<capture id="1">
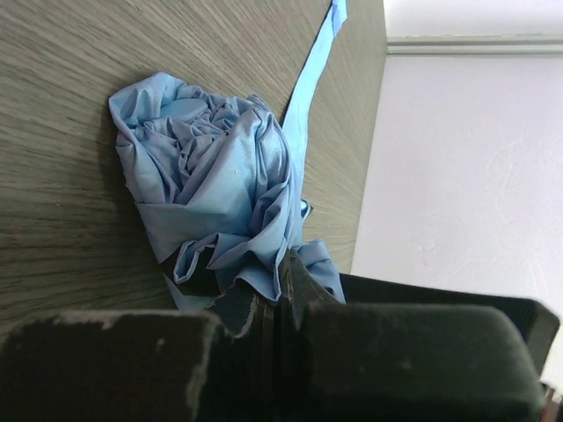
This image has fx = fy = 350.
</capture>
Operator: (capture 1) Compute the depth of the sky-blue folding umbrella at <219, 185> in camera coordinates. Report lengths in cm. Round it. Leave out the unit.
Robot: 11
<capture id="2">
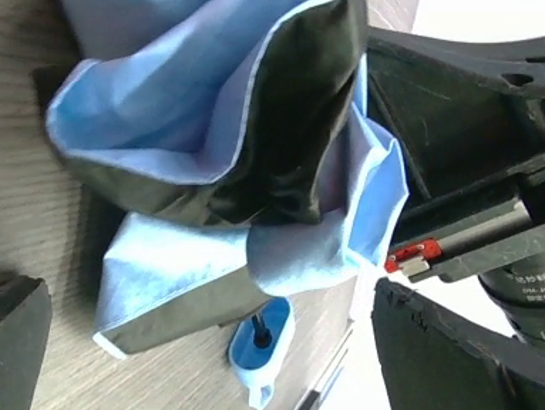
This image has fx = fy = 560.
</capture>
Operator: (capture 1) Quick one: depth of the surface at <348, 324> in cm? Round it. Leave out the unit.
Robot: 3
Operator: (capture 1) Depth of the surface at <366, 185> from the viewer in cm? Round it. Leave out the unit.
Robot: 74
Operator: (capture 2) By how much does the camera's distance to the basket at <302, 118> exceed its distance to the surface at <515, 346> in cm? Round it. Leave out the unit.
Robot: 4
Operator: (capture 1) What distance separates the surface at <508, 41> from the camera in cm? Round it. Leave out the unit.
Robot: 67
